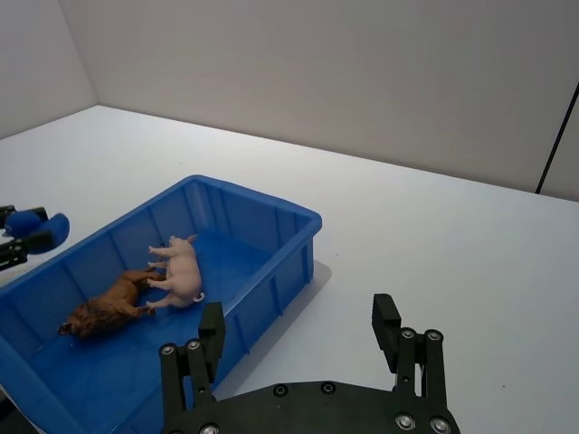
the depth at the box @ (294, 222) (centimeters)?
34.7 cm
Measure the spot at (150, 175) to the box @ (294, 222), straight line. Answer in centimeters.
32.8 cm
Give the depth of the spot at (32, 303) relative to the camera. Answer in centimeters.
29.5 cm
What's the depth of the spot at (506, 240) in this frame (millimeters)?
382 mm
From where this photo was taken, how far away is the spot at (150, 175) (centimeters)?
57.2 cm
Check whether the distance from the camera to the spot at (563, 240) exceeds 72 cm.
no
